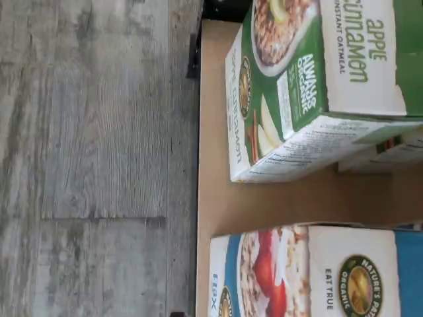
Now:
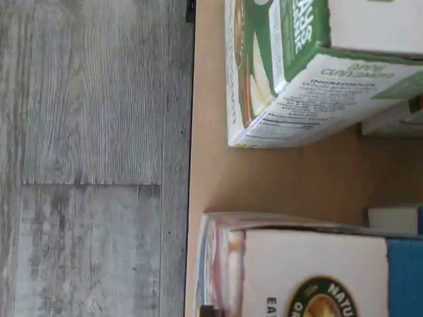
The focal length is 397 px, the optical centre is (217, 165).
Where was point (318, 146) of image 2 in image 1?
[303, 181]
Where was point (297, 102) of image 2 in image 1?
[299, 145]
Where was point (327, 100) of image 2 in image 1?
[320, 144]
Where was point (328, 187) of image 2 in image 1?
[313, 215]
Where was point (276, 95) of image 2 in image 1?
[284, 141]
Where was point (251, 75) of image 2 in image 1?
[259, 125]
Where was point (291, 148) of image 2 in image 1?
[282, 183]
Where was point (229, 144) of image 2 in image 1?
[232, 179]
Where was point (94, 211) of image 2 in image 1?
[106, 241]
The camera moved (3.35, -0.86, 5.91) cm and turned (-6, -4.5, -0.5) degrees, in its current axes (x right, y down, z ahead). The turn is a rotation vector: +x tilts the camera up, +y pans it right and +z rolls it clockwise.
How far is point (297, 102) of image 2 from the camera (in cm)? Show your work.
In image 1: (299, 145)
Lens distortion: small
Corrected for the turn = (299, 145) rotated by (6, 4.5, 0.5) degrees = (334, 103)
Parallax in x = 334 - 297 = 37 px
Pixels from centre = 334 - 217 = 117 px
Depth = (focal length * move right - pixels from centre * move ahead) / parallax = (397 * 3.35 - 117 * 5.91) / 37 = (1329.95 - 691.47) / 37 = 638.48 / 37 = 17.3 cm
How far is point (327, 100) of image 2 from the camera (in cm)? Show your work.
In image 1: (320, 144)
Lens distortion: small
Corrected for the turn = (320, 144) rotated by (6, 4.5, 0.5) degrees = (356, 102)
Parallax in x = 356 - 327 = 29 px
Pixels from centre = 356 - 217 = 139 px
Depth = (focal length * move right - pixels from centre * move ahead) / parallax = (397 * 3.35 - 139 * 5.91) / 29 = (1329.95 - 821.49) / 29 = 508.46 / 29 = 17.5 cm
